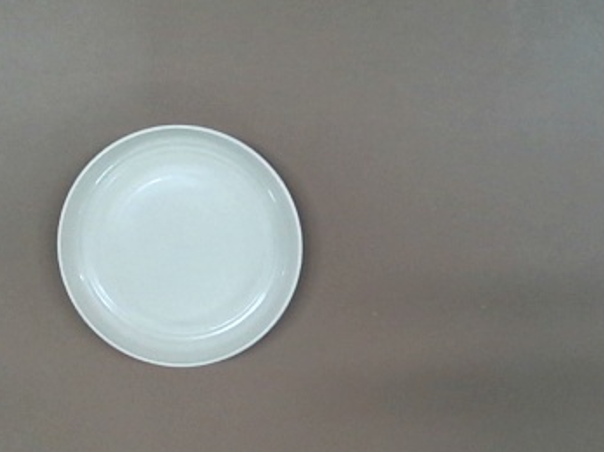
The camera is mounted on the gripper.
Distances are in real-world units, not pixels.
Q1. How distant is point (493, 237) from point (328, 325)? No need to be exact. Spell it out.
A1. sixteen centimetres

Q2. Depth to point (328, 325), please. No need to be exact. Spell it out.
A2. fifty-eight centimetres

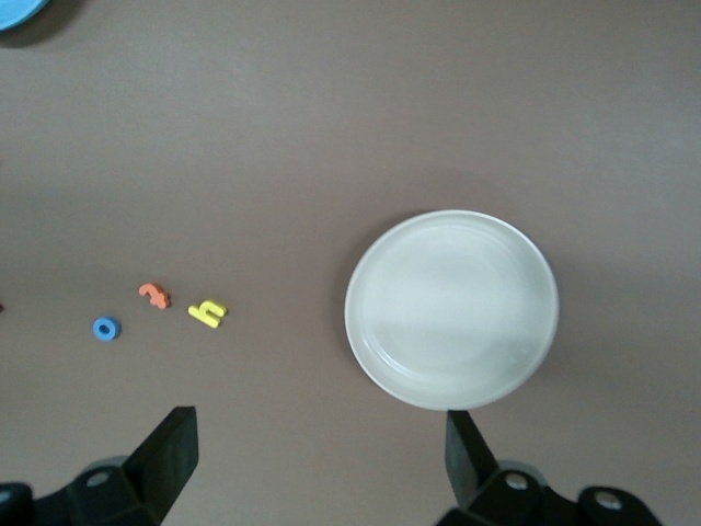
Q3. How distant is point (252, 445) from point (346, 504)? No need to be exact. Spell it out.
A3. thirteen centimetres

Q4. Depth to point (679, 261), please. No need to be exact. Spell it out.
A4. forty centimetres

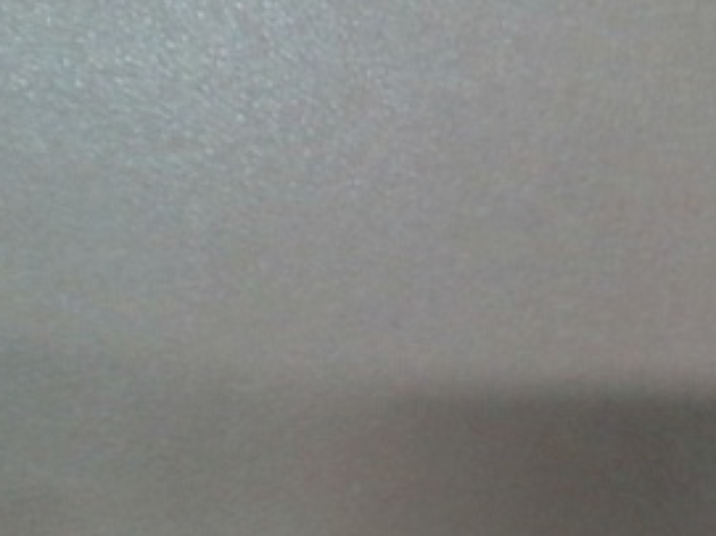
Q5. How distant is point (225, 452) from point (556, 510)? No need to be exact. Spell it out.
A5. five centimetres

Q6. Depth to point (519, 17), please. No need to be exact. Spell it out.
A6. fourteen centimetres

